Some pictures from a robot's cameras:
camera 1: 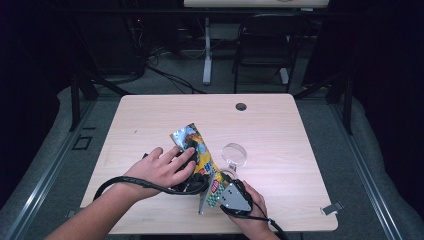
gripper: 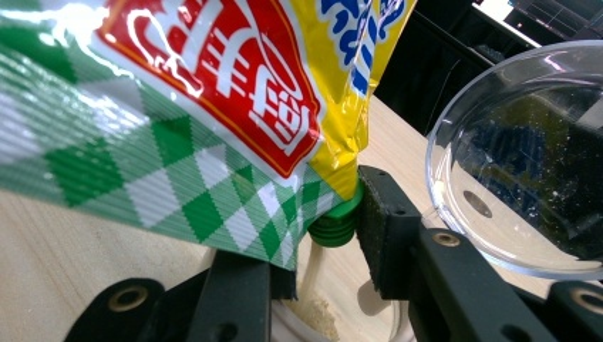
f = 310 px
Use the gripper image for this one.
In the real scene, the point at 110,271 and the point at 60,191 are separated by 14.5 centimeters, point to point.
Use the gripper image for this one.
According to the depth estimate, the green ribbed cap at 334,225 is 9.3 centimeters from the camera.
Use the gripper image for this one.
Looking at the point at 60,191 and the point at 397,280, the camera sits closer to the point at 60,191.
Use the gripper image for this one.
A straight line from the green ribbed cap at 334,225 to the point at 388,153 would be 34.6 centimeters long.
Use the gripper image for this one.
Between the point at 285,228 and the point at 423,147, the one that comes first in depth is the point at 285,228.
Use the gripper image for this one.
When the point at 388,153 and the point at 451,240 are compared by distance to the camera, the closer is the point at 451,240.
